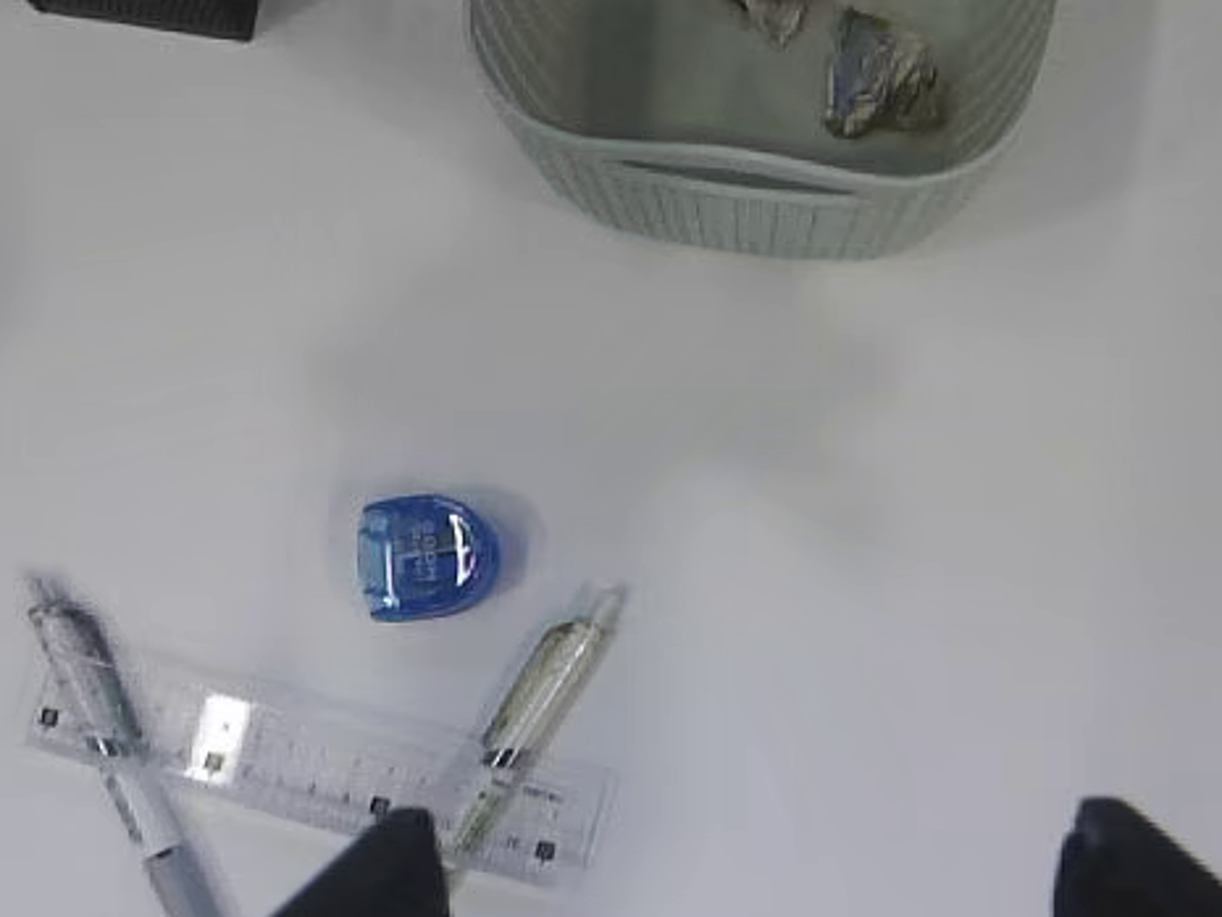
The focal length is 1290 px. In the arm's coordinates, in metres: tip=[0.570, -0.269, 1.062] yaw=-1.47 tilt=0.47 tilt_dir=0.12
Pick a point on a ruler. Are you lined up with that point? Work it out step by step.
Ruler: at (285, 752)
Where the gripper would land: (735, 688)
Error right in the picture: about -0.134 m
Error up in the picture: about -0.018 m
Picture right, in the arm's axes = (cos(yaw), sin(yaw)) = (cos(-1.47), sin(-1.47)) = (0.101, -0.995)
Picture up, in the arm's axes = (-sin(yaw), cos(yaw)) = (0.995, 0.101)
Move = error right * picture right + error up * picture up = -0.134 * (0.101, -0.995) + (-0.018) * (0.995, 0.101) = (-0.031, 0.132) m
Goal = tip + move = (0.570, -0.269) + (-0.031, 0.132) = (0.539, -0.137) m
Distance to move = sqrt((-0.031)^2 + 0.132^2) = 0.136 m
Lined up (within 0.02 m)? 0.136 >= 0.02, so no
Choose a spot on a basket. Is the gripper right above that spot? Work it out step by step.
Basket: at (663, 119)
Where the gripper would land: (735, 688)
Error right in the picture: about -0.021 m
Error up in the picture: about 0.183 m
Picture right, in the arm's axes = (cos(yaw), sin(yaw)) = (cos(-1.47), sin(-1.47)) = (0.101, -0.995)
Picture up, in the arm's axes = (-sin(yaw), cos(yaw)) = (0.995, 0.101)
Move = error right * picture right + error up * picture up = -0.021 * (0.101, -0.995) + 0.183 * (0.995, 0.101) = (0.180, 0.039) m
Goal = tip + move = (0.570, -0.269) + (0.180, 0.039) = (0.750, -0.230) m
Distance to move = sqrt(0.180^2 + 0.039^2) = 0.184 m
Lined up (within 0.02 m)? 0.184 >= 0.02, so no
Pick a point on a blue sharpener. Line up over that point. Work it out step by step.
Blue sharpener: at (424, 547)
Where the gripper would land: (735, 688)
Error right in the picture: about -0.091 m
Error up in the picture: about 0.043 m
Picture right, in the arm's axes = (cos(yaw), sin(yaw)) = (cos(-1.47), sin(-1.47)) = (0.101, -0.995)
Picture up, in the arm's axes = (-sin(yaw), cos(yaw)) = (0.995, 0.101)
Move = error right * picture right + error up * picture up = -0.091 * (0.101, -0.995) + 0.043 * (0.995, 0.101) = (0.034, 0.095) m
Goal = tip + move = (0.570, -0.269) + (0.034, 0.095) = (0.604, -0.174) m
Distance to move = sqrt(0.034^2 + 0.095^2) = 0.101 m
Lined up to begin with (within 0.02 m)? 0.101 >= 0.02, so no
